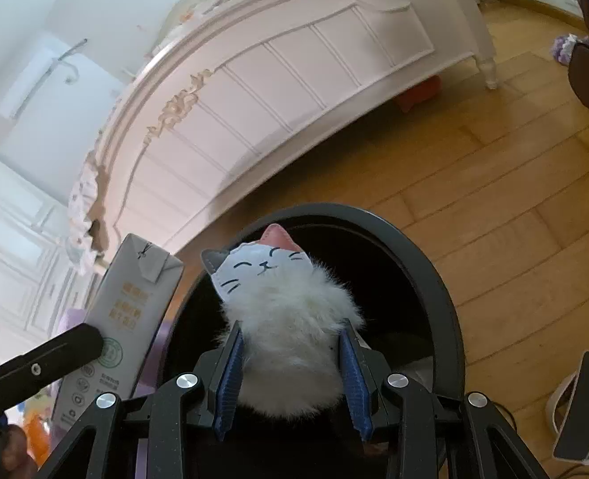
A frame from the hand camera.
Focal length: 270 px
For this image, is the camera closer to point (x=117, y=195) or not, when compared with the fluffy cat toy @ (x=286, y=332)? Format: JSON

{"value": false}

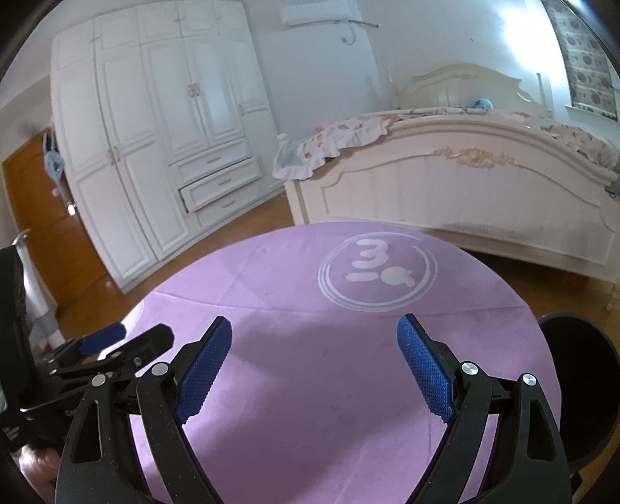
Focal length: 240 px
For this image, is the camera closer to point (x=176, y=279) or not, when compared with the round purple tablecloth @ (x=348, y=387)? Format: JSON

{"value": false}

